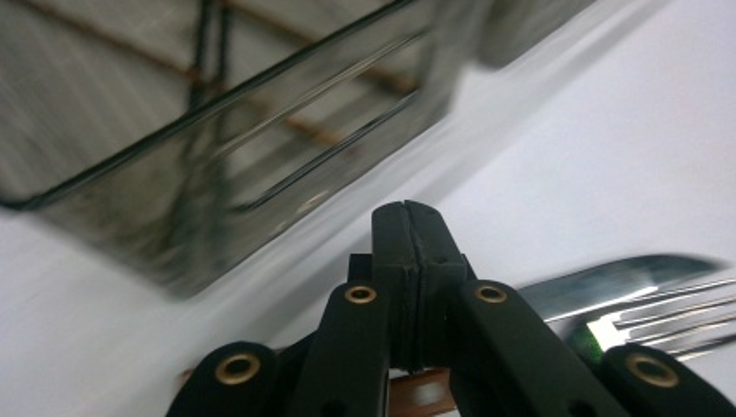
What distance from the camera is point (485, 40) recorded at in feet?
0.613

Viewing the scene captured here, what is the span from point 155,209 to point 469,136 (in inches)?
5.33

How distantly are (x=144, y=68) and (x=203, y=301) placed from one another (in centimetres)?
13.1

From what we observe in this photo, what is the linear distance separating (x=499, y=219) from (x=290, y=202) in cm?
8.6

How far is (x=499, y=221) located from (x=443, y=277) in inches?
3.56

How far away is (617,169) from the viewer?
0.170m

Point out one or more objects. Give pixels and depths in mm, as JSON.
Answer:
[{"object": "knife blade", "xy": [608, 280], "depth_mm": 141}, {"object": "brown handle", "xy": [420, 391], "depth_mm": 111}]

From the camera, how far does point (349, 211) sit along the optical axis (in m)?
0.159

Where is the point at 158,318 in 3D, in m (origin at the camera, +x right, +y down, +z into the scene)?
(-0.077, 0.040, 0.137)

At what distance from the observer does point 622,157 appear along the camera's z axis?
0.173 m

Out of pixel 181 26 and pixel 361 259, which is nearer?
pixel 361 259

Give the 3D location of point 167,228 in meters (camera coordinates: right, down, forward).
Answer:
(-0.054, 0.005, 0.101)

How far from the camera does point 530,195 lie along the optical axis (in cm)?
16.3

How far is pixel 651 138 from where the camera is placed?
0.586ft

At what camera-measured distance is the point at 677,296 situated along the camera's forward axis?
0.139 metres

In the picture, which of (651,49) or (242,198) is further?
(651,49)

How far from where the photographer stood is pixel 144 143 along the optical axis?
80mm
